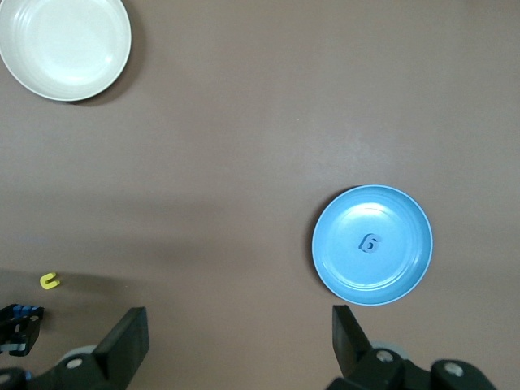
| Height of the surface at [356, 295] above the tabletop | 0.7 inches |
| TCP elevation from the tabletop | 14.1 inches |
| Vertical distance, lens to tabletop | 20.4 inches |
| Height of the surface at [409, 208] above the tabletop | 0.6 inches |
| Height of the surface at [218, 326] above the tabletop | 0.0 inches |
